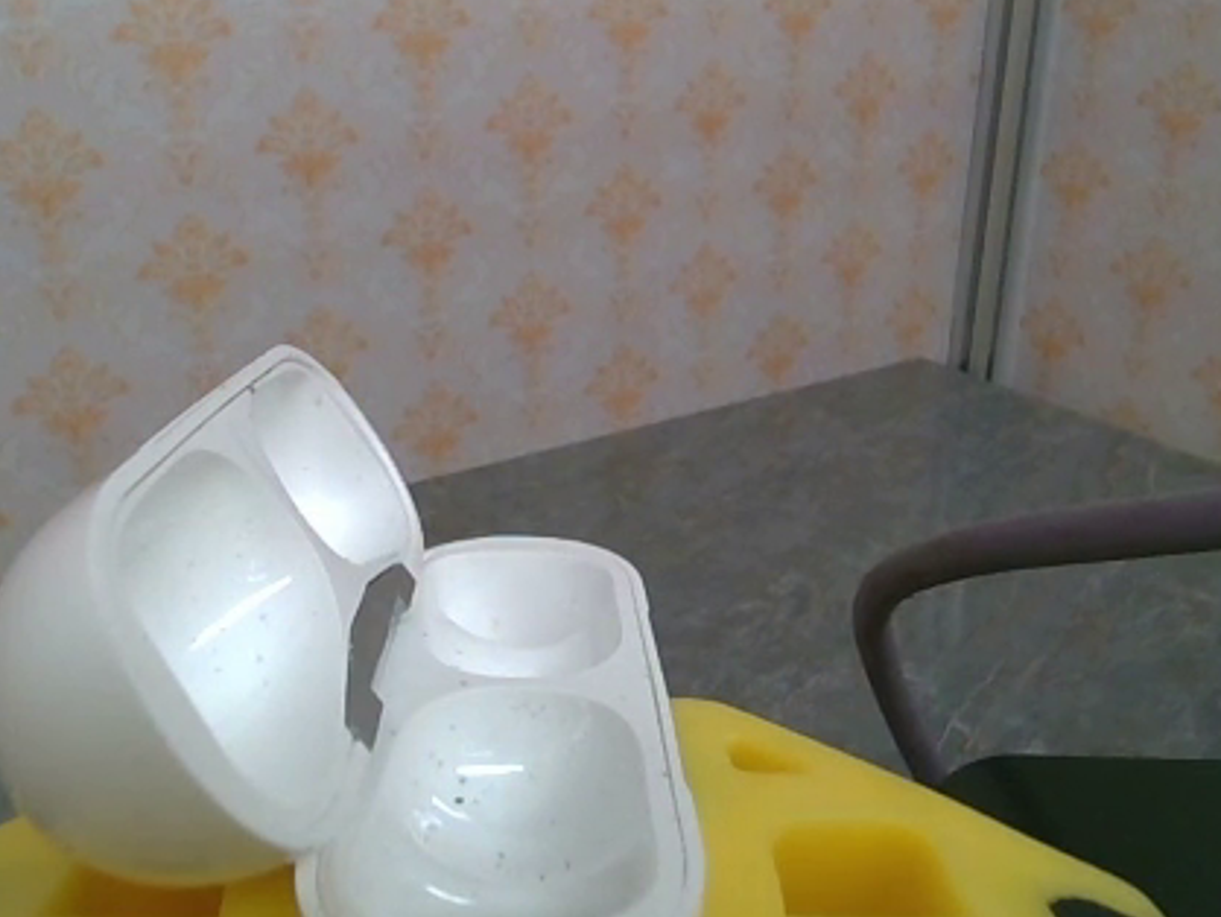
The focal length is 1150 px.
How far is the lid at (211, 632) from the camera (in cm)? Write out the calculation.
Physical size ≈ 2.1 cm
Edge pixels: (94, 495), (348, 792)
Size in pixels = √((348 - 94)² + (792 - 495)²) = 391 px
Depth = focal length · physical size / size in pixels = 1150 · 2.1 / 391 = 6.2 cm
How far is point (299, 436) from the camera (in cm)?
9.1
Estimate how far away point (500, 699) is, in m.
0.071
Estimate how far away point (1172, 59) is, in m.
0.783
